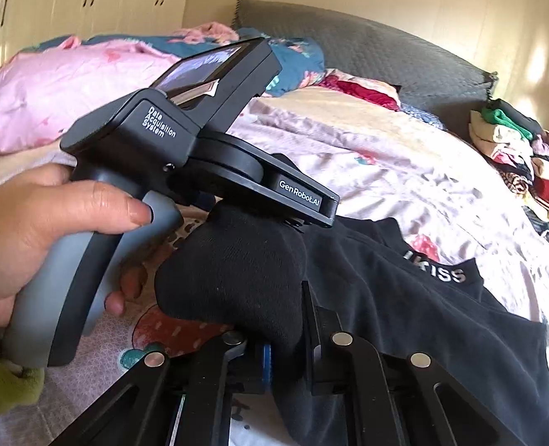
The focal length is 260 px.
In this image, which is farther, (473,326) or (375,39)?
(375,39)

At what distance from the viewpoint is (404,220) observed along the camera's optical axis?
33.9 centimetres

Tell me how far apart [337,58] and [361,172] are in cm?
159.8

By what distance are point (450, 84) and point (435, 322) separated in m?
1.93

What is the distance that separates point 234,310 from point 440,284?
0.24 meters

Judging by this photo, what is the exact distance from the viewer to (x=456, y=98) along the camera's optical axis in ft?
4.36

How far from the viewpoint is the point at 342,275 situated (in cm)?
19.3

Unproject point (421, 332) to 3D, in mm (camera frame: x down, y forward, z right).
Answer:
(88, 167, 116)

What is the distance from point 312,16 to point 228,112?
6.783 feet

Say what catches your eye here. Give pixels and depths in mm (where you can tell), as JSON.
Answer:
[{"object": "black garment", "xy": [239, 276]}, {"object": "pink blanket", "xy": [59, 89]}, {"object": "grey headboard", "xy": [371, 59], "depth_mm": 1467}]

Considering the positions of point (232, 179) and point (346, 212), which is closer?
point (232, 179)

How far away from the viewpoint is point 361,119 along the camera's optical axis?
869mm

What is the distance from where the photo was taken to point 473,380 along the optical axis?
12.9 centimetres

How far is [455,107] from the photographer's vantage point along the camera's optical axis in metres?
1.36

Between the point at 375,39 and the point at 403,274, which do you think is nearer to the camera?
the point at 403,274

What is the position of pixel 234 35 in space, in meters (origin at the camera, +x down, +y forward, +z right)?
(-0.945, 1.028, -0.217)

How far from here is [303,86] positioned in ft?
3.65

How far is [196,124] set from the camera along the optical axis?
9.8cm
